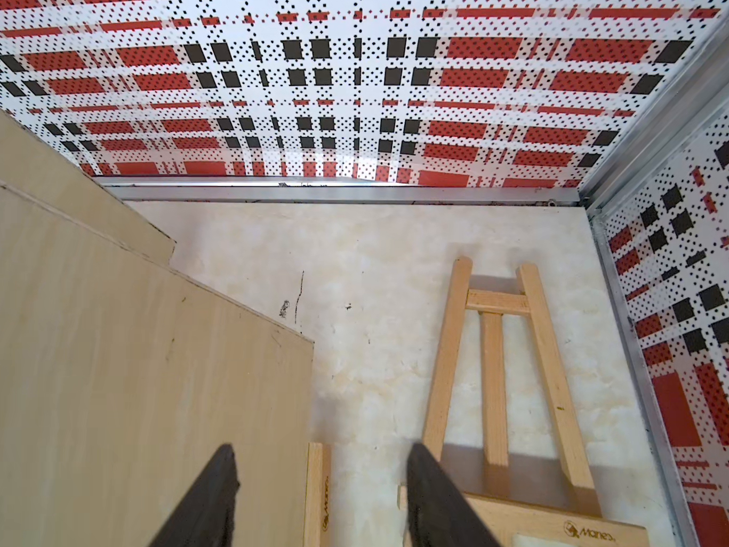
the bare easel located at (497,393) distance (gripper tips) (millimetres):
341
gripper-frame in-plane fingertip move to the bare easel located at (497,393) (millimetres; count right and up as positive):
186, -188
